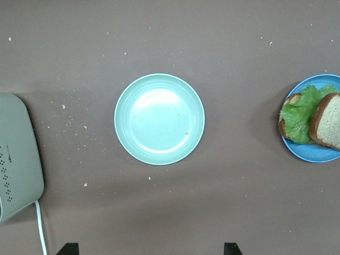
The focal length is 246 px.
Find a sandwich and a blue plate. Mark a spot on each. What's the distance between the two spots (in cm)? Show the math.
Sandwich: pixel (338, 119), depth ≈ 50.5 cm
Blue plate: pixel (323, 156), depth ≈ 56.9 cm
Gap across the image ≈ 7.7 cm
Depth gap = 56.9 - 50.5 = 6.4 cm
Distance = √(gap across the image² + depth gap²) = √(7.7² + 6.4²) = 10.0 cm
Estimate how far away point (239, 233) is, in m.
0.607
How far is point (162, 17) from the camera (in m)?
0.527
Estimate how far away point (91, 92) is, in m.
0.545
